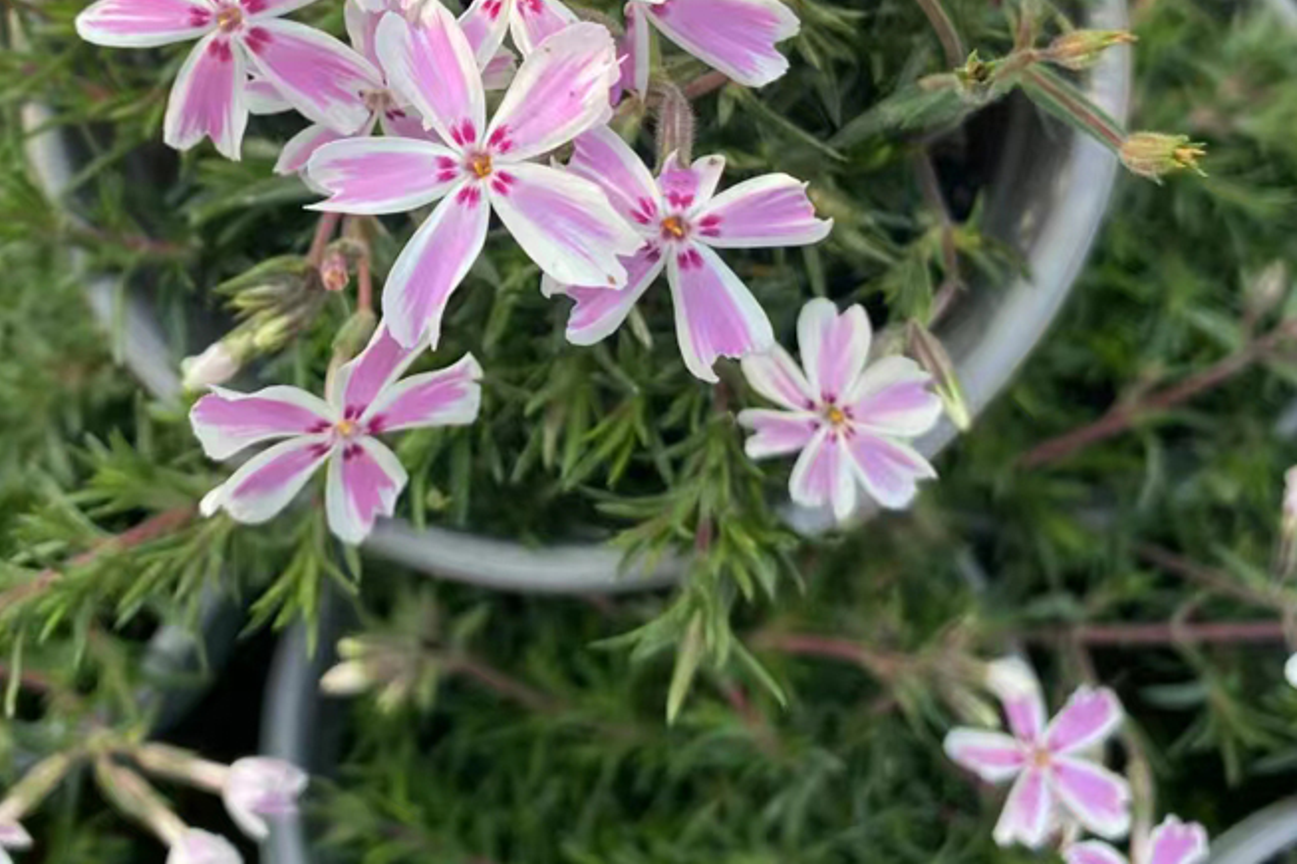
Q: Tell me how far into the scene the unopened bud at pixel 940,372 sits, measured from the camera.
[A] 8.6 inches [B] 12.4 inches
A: A
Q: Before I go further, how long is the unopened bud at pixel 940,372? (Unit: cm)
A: 1.1 centimeters
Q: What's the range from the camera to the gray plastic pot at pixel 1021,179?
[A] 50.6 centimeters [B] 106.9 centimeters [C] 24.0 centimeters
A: C
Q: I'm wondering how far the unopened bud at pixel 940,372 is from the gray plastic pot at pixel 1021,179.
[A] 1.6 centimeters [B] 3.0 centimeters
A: B
